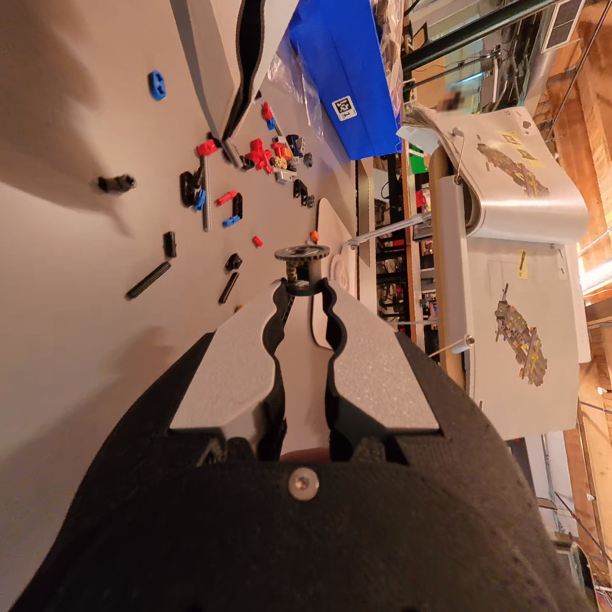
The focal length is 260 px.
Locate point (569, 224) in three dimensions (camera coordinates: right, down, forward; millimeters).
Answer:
(340, -105, 331)

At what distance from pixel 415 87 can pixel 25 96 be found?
2737 millimetres

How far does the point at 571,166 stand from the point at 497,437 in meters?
7.215

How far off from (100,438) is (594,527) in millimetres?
8265

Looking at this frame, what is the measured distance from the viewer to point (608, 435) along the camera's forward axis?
14.853 ft

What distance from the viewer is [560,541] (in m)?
0.508

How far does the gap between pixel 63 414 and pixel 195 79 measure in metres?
0.156

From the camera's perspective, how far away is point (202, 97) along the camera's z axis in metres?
0.111

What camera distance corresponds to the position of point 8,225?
4.08 inches

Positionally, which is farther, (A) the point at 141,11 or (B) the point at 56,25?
(A) the point at 141,11

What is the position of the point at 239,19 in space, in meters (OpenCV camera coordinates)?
(-0.025, -0.106, 0.095)

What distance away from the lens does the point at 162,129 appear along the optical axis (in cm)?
16.6

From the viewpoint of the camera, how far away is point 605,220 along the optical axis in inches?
166.76

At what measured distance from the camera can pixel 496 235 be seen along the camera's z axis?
0.310 m

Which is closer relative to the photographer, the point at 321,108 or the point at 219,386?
the point at 219,386

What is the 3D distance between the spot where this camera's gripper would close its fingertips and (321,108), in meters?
0.408

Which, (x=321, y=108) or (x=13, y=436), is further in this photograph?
(x=321, y=108)

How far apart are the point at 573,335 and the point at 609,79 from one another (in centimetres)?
610.7

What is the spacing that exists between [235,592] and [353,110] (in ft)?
1.767

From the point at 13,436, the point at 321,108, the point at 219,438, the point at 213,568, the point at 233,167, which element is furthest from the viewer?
the point at 321,108

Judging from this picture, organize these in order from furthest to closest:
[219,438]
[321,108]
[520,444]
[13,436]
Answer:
1. [520,444]
2. [321,108]
3. [13,436]
4. [219,438]

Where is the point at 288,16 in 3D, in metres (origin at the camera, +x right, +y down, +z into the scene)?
(-0.008, -0.124, 0.110)

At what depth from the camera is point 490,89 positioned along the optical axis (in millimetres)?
1812

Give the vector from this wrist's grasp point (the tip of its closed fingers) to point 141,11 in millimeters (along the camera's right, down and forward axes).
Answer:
(-102, -166, 6)

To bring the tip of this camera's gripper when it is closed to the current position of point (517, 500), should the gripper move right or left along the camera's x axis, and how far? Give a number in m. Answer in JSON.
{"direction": "right", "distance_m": 0.041}

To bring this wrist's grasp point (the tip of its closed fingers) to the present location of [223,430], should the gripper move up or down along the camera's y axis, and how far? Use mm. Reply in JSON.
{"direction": "down", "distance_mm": 45}

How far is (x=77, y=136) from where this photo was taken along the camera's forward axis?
0.413 ft
